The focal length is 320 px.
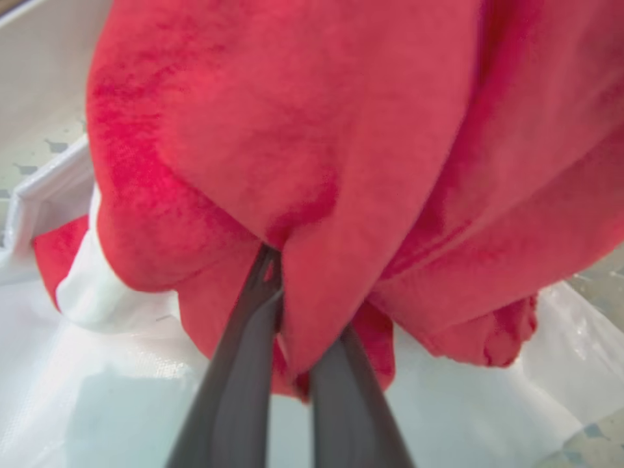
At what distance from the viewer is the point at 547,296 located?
5.61 inches

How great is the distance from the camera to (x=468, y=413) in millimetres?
148

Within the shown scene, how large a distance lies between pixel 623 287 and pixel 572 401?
0.052m

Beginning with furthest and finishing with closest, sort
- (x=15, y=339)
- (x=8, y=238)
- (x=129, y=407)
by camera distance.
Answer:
(x=129, y=407), (x=15, y=339), (x=8, y=238)

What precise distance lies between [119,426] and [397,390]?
0.424 ft

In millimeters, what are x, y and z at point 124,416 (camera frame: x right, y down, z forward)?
(-86, 84, 138)

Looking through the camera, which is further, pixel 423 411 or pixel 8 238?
pixel 423 411

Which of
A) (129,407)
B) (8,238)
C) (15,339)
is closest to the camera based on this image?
(8,238)

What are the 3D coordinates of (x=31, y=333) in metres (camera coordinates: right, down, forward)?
(-0.117, 0.042, 0.120)

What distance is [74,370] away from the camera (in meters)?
0.132

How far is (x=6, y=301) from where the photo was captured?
0.108m

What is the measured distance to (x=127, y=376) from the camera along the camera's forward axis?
14.1 cm

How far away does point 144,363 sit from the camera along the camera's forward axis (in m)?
0.144

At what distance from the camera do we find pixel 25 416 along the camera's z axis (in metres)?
0.120

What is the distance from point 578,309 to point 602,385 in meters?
0.030

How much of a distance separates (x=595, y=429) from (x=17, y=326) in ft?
0.769

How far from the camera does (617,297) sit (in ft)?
0.417

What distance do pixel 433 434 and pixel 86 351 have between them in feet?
0.533

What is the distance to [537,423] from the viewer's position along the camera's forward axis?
0.141 meters

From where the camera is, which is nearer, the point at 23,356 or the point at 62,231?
the point at 62,231

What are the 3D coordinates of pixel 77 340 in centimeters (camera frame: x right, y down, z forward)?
(-10.5, 4.9, 13.3)

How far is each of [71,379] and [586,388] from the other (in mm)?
218
